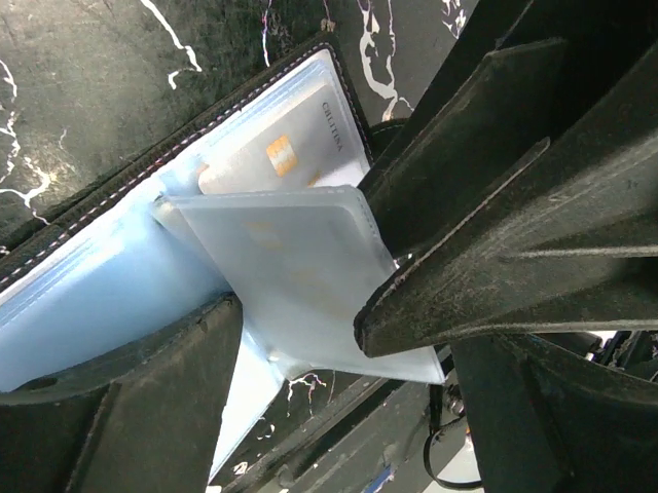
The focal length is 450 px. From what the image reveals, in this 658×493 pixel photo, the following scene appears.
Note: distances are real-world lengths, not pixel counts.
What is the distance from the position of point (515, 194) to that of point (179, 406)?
8.3 cm

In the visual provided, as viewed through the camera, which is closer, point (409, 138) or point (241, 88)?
point (409, 138)

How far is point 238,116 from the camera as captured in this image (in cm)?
13.1

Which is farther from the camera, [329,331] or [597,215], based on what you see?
[329,331]

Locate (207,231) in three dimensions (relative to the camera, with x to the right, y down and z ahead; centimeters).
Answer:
(-3.3, -0.4, 12.2)

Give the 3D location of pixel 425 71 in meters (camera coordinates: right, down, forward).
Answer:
(0.041, -0.074, 0.187)

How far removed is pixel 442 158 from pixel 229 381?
0.092 m

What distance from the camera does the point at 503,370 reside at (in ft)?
0.316

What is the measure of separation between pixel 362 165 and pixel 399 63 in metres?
0.045

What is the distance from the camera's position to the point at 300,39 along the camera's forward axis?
0.462 feet

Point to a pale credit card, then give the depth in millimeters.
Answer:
(280,155), 142 millimeters

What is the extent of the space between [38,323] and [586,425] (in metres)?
0.115

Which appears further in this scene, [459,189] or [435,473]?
[435,473]

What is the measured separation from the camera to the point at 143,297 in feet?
0.402

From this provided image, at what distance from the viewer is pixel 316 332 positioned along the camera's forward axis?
0.437ft

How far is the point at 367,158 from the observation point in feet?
0.561

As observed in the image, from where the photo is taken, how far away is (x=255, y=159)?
136 millimetres

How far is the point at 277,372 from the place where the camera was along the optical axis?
16.8cm
